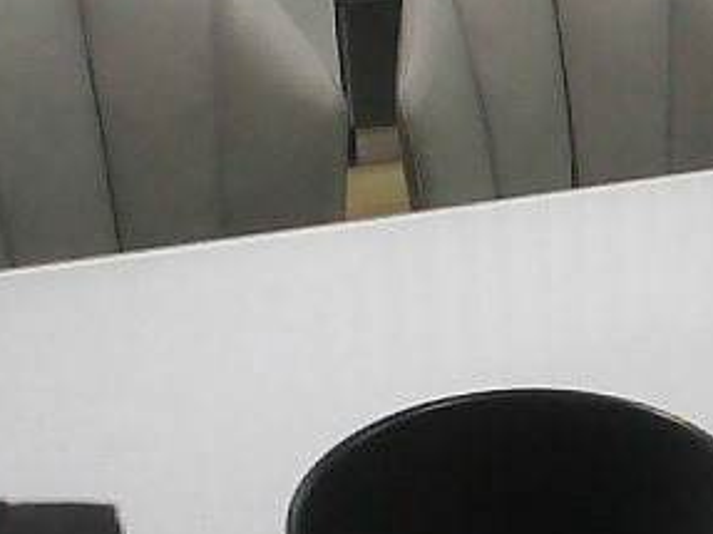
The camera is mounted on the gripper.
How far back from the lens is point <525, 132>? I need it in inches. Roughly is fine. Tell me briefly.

Seen from the camera, point <525, 132> lies at a depth of 56in.

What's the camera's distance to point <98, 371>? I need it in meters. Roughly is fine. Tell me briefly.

Point <98, 371> is at a depth of 0.75m.

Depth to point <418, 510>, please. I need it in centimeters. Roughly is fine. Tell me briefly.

Point <418, 510> sits 51cm from the camera.

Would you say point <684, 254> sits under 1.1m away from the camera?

yes

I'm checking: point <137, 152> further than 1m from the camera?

yes

